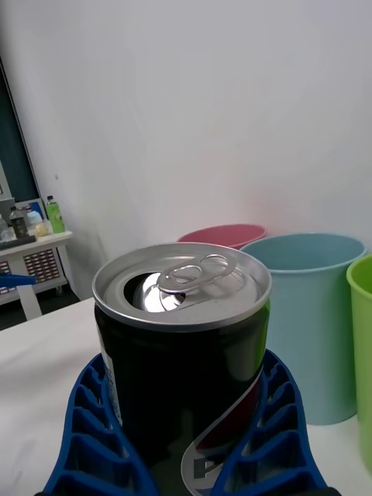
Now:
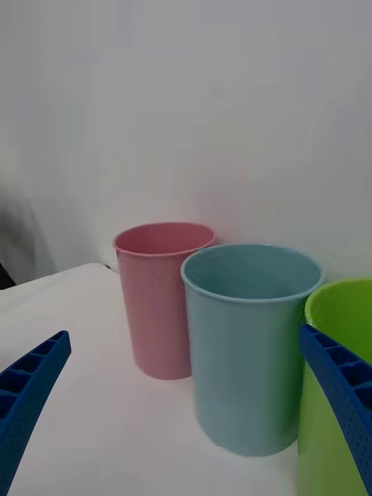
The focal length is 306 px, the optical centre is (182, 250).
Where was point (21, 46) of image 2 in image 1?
[87, 96]
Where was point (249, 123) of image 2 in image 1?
[288, 128]
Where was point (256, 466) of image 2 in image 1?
[321, 431]
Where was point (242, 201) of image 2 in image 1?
[289, 197]
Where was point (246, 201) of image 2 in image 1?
[292, 196]
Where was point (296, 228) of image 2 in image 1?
[340, 214]
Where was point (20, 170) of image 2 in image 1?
[87, 201]
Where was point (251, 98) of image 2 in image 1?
[287, 106]
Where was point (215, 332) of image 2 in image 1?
[271, 302]
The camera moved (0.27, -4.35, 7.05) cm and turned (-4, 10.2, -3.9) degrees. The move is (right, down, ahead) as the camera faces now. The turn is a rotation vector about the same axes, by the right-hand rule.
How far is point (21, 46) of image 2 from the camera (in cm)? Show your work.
Match in image 1: (87, 96)
Lens distortion: too large to triangulate
Depth by eye ≈ 101.1 cm
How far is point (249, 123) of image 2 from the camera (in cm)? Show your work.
Match in image 1: (288, 128)
Lens distortion: small
Corrected for the turn = (288, 128) rotated by (4, -10.2, 3.9) degrees = (241, 115)
Shift in x = 241 - 249 = -8 px, too small to triangulate
Depth by eye ≈ 42.3 cm
